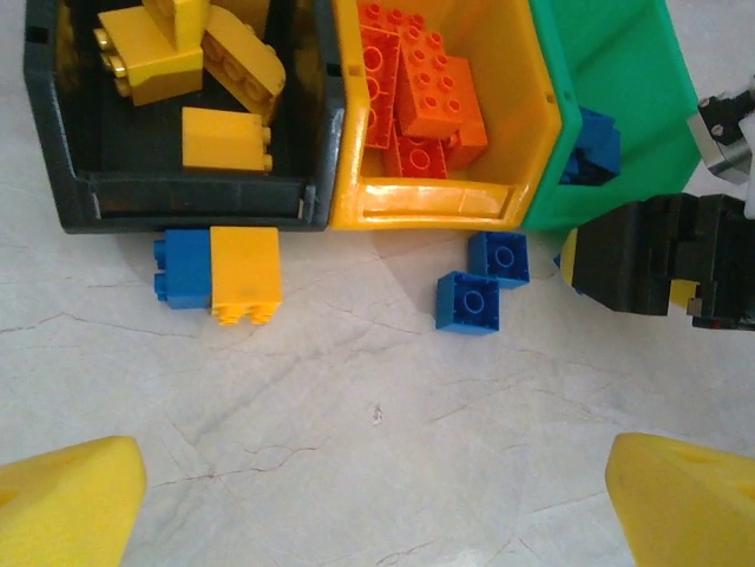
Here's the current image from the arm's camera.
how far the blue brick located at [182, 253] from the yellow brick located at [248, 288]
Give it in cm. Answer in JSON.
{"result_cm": 3.4}
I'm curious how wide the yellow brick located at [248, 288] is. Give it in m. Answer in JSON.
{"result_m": 0.031}
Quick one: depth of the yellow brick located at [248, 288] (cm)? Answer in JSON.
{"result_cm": 21.6}
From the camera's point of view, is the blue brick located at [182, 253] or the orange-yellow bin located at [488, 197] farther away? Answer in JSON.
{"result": "orange-yellow bin"}
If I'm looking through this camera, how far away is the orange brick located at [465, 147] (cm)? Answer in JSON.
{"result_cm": 28.2}
